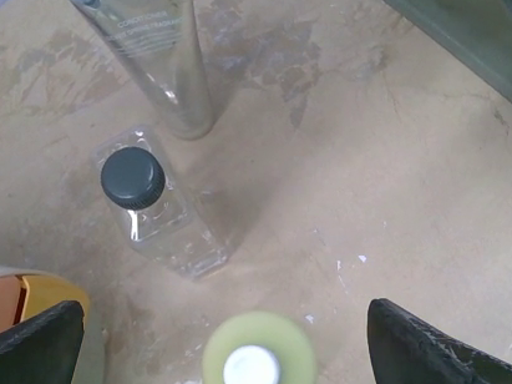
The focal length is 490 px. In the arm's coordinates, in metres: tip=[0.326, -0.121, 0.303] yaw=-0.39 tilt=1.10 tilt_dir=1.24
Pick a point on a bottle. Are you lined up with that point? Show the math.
Bottle: pixel (162, 225)
Where the gripper would land, going straight down: (264, 337)
Offset right in the image ≈ -0.058 m
Offset up in the image ≈ 0.064 m
Image right, in the arm's axes = (cos(yaw), sin(yaw)) = (cos(-0.39), sin(-0.39)) = (0.925, -0.380)
Image up, in the arm's axes = (-sin(yaw), cos(yaw)) = (0.380, 0.925)
Move = offset right × image right + offset up × image up = -0.058 × (0.925, -0.380) + 0.064 × (0.380, 0.925) = (-0.029, 0.081) m
Target = tip + move = (0.326, -0.121) + (-0.029, 0.081) = (0.297, -0.040) m
Length of the move = √((-0.029)² + 0.081²) = 0.086 m
Lined up (within 0.02 m)? 0.086 ≥ 0.02, so no
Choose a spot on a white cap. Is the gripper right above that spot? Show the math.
White cap: pixel (251, 374)
Where the gripper would land, going straight down: (264, 337)
Offset right in the image ≈ -0.004 m
Offset up in the image ≈ -0.022 m
Image right, in the arm's axes = (cos(yaw), sin(yaw)) = (cos(-0.39), sin(-0.39)) = (0.925, -0.380)
Image up, in the arm's axes = (-sin(yaw), cos(yaw)) = (0.380, 0.925)
Move = offset right × image right + offset up × image up = -0.004 × (0.925, -0.380) + (-0.022) × (0.380, 0.925) = (-0.012, -0.019) m
Target = tip + move = (0.326, -0.121) + (-0.012, -0.019) = (0.314, -0.140) m
Length of the move = √((-0.012)² + (-0.019)²) = 0.022 m
Lined up (within 0.02 m)? 0.022 ≥ 0.02, so no
